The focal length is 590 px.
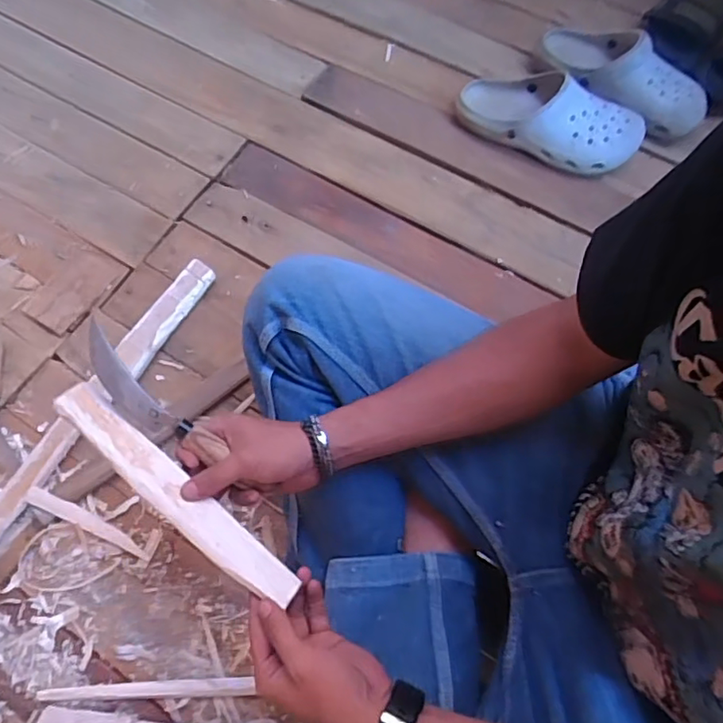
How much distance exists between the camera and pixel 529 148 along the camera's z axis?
0.872 metres

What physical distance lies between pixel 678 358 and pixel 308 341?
305 millimetres

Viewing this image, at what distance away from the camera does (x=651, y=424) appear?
0.405 m

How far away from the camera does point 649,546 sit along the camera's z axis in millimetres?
365

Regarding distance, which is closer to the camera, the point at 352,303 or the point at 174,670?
the point at 352,303

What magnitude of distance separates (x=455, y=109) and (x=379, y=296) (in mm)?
492

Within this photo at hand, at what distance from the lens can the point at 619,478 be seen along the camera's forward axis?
47.1cm

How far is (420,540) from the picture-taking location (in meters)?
0.594

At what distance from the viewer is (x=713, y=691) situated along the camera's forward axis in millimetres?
360

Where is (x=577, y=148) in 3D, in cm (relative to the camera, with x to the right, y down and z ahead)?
(31.9, -31.4, 86.6)

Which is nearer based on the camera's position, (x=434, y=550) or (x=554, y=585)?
(x=554, y=585)

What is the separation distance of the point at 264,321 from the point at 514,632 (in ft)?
1.152

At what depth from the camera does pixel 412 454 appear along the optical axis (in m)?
0.551

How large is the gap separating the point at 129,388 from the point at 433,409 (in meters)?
0.260

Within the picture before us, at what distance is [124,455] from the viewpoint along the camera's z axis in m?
0.489

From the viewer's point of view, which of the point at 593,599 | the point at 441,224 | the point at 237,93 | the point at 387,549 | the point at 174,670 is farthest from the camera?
the point at 237,93

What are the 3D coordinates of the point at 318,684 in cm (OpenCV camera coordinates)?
(-3.0, 23.1, 42.0)

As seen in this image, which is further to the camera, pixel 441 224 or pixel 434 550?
pixel 441 224

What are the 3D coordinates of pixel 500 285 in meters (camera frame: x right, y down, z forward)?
(0.194, -0.106, 0.822)

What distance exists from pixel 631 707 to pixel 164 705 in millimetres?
454

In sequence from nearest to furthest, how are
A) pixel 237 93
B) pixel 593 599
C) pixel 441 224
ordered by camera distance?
pixel 593 599, pixel 441 224, pixel 237 93

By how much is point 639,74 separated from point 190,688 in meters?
1.012

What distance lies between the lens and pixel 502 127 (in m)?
0.880
